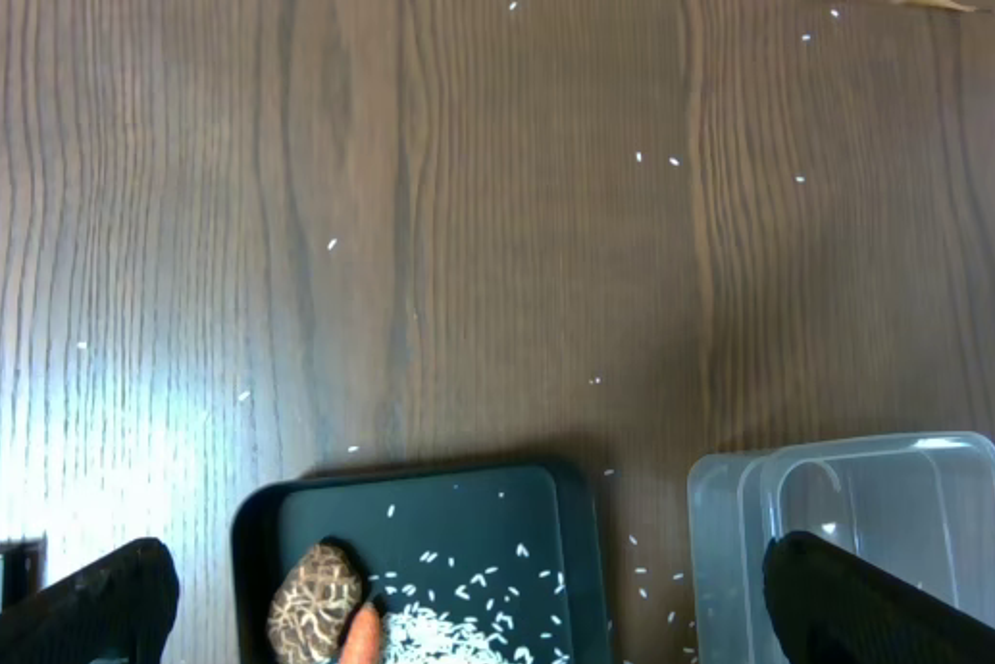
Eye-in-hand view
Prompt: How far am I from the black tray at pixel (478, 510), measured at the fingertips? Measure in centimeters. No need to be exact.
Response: approx. 28cm

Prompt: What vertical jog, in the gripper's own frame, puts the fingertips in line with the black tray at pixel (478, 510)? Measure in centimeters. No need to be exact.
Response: down by 17cm

